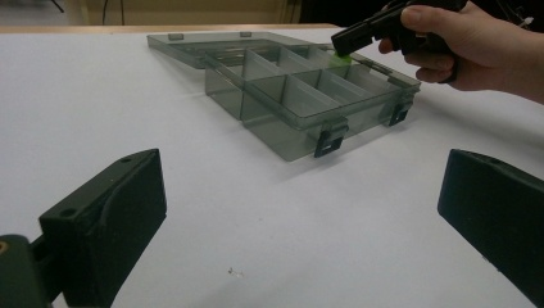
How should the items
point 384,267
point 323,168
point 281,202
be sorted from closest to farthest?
point 384,267, point 281,202, point 323,168

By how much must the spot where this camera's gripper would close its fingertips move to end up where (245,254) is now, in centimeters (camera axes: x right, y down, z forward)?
(-2.4, 5.2, 3.8)

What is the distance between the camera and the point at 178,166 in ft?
0.634

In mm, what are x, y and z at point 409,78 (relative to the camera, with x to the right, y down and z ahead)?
(153, -84, 307)

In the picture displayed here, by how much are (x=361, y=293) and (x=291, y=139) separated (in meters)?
0.106

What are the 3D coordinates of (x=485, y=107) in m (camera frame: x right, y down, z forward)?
(0.315, -0.069, 0.407)

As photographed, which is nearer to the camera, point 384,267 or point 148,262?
point 148,262

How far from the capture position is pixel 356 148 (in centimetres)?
25.4

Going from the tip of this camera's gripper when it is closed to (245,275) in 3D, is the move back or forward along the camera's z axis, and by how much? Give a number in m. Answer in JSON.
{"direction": "forward", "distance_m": 0.029}

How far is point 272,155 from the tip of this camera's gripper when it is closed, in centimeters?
11.0

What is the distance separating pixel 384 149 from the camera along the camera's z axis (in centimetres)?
26.1

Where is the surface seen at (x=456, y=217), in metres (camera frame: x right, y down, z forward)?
(0.060, 0.021, 0.090)

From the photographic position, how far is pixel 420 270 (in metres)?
0.162

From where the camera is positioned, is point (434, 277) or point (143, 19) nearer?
point (434, 277)

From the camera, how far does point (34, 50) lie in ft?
0.937

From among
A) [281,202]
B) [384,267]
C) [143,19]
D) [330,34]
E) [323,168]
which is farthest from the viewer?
[143,19]

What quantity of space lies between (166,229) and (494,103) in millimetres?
502

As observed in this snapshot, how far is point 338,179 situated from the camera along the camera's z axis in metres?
0.214

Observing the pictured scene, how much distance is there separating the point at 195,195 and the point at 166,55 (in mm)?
237

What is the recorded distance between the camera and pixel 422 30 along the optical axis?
290mm

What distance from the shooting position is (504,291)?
161 millimetres

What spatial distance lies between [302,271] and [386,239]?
6.4cm

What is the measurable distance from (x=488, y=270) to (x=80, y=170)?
0.862 feet

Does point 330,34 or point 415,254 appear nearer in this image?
point 415,254

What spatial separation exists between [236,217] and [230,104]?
118 millimetres

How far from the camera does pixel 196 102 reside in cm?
26.6

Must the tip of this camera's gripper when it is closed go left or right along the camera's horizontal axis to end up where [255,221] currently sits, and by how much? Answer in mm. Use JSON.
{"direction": "left", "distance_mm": 19}
